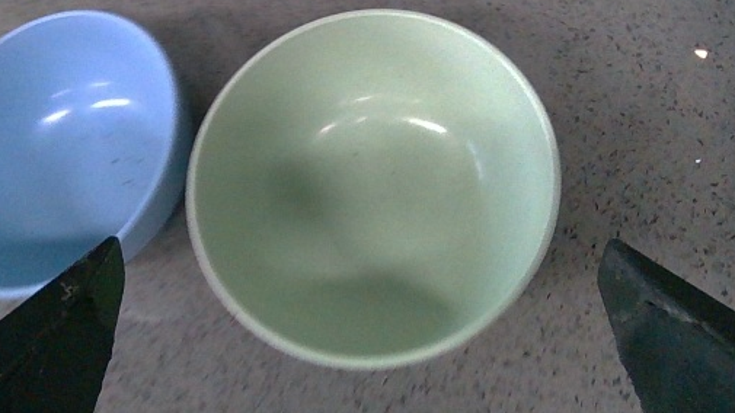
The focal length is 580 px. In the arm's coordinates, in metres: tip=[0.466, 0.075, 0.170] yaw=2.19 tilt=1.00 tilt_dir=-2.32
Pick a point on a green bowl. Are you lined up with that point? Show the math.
Green bowl: pixel (373, 178)
Where the gripper would land if lowered straight down: (426, 337)
Error right in the image ~ -0.018 m
Error up in the image ~ 0.068 m
Image right, in the arm's axes = (cos(yaw), sin(yaw)) = (cos(2.19), sin(2.19)) = (-0.580, 0.814)
Image up, in the arm's axes = (-sin(yaw), cos(yaw)) = (-0.814, -0.580)
Move = error right * image right + error up * image up = -0.018 * (-0.580, 0.814) + 0.068 * (-0.814, -0.580) = (-0.045, -0.054) m
New position = tip + move = (0.466, 0.075) + (-0.045, -0.054) = (0.421, 0.021) m
Length of the move = sqrt((-0.045)**2 + (-0.054)**2) = 0.070 m
Lined up (within 0.02 m)? 0.070 >= 0.02, so no
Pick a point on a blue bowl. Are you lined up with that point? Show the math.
Blue bowl: pixel (53, 151)
Where the gripper would land if lowered straight down: (426, 337)
Error right in the image ~ -0.184 m
Error up in the image ~ 0.092 m
Image right, in the arm's axes = (cos(yaw), sin(yaw)) = (cos(2.19), sin(2.19)) = (-0.580, 0.814)
Image up, in the arm's axes = (-sin(yaw), cos(yaw)) = (-0.814, -0.580)
Move = error right * image right + error up * image up = -0.184 * (-0.580, 0.814) + 0.092 * (-0.814, -0.580) = (0.032, -0.203) m
New position = tip + move = (0.466, 0.075) + (0.032, -0.203) = (0.498, -0.128) m
Length of the move = sqrt(0.032**2 + (-0.203)**2) = 0.206 m
Lined up (within 0.02 m)? 0.206 >= 0.02, so no
